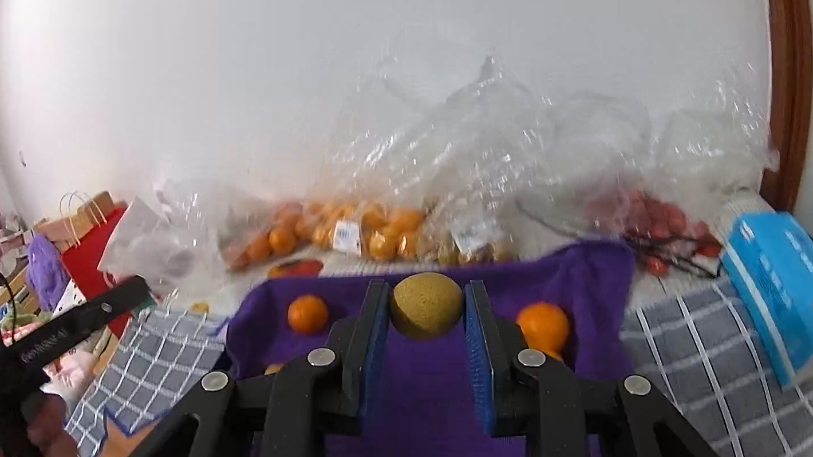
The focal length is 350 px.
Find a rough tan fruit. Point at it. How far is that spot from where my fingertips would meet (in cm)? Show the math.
Where the fingertips would meet: pixel (429, 299), depth ≈ 12.9 cm
Rough tan fruit: pixel (427, 305), depth ≈ 10.8 cm
Ahead = object depth - fingertip depth = 10.8 - 12.9 = -2.1 cm
Right of the fingertips ≈ -0.1 cm
Down from the fingertips ≈ -0.4 cm
Distance = sqrt(ahead^2 + right^2 + down^2) = sqrt((-2.1)^2 + (-0.1)^2 + (-0.4)^2) = 2.1 cm
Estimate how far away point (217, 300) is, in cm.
40.5
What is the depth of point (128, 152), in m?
0.60
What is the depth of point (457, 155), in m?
0.39
